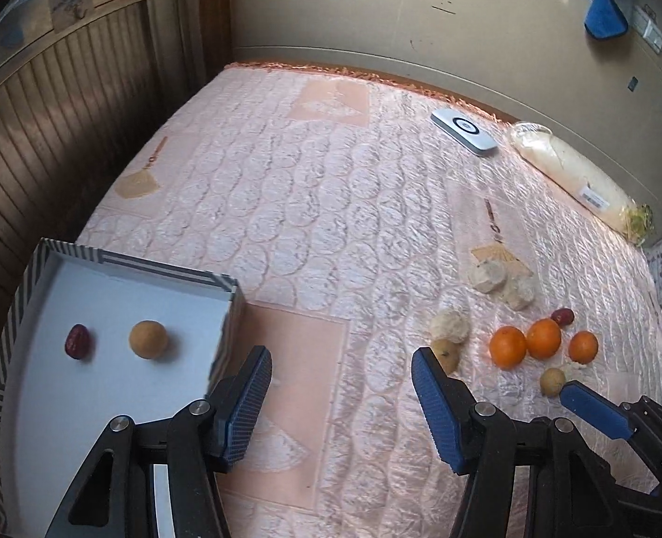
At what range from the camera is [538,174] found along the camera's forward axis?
338 millimetres

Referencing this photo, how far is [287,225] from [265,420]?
0.507 feet

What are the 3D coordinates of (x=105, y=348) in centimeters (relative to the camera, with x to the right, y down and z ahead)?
(-17.5, 5.8, 16.6)

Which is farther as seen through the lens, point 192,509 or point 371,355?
point 371,355

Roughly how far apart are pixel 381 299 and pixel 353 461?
0.385 ft

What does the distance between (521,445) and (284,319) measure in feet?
0.543

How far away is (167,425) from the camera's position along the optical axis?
6.6 centimetres

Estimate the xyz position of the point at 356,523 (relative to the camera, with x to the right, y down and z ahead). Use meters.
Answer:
(0.015, 0.161, 0.130)

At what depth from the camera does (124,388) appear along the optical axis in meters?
0.155

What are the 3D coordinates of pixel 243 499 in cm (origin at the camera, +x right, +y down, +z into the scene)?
(-5.7, 14.4, 13.2)

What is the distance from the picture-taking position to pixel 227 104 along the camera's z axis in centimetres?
34.1

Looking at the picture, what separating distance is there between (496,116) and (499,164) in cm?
18.1

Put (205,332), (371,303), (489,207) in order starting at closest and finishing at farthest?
(205,332), (371,303), (489,207)

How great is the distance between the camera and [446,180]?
0.295 metres

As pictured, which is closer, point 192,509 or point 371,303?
point 192,509

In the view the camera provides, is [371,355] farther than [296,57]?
No

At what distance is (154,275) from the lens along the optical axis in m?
0.184

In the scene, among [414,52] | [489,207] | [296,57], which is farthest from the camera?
[296,57]

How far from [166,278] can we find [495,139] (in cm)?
47.1

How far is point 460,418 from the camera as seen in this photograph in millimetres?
70

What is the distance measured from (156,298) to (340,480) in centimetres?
18.5

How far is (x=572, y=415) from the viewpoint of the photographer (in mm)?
169

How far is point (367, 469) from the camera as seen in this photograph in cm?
15.0
